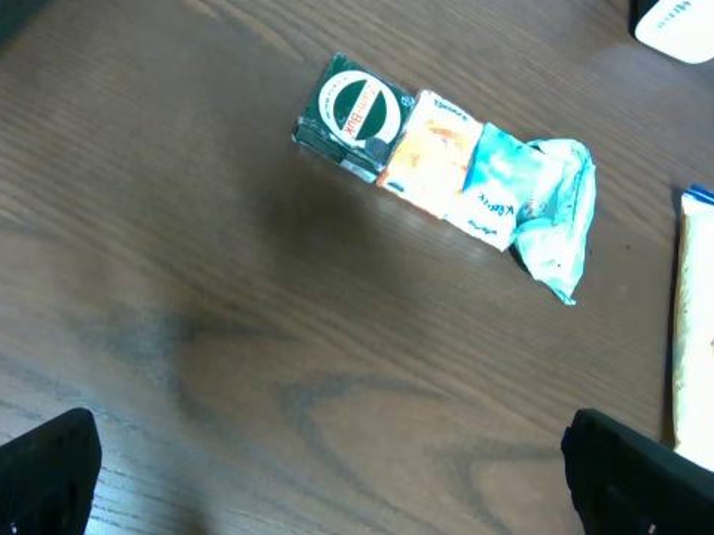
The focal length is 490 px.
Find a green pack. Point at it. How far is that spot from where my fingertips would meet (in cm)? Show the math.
Where the fingertips would meet: at (323, 439), depth ≈ 9.5 cm
Green pack: at (348, 125), depth ≈ 30.4 cm
Ahead = object depth - fingertip depth = 30.4 - 9.5 = 20.9 cm
Right of the fingertips ≈ 1.4 cm
Down from the fingertips ≈ -12.4 cm
Straight-line distance = √(ahead² + right² + down²) = √(20.9² + 1.4² + (-12.4)²) = 24.3 cm
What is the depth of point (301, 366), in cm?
28.2
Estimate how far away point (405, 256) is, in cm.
31.8
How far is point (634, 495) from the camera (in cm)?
7.2
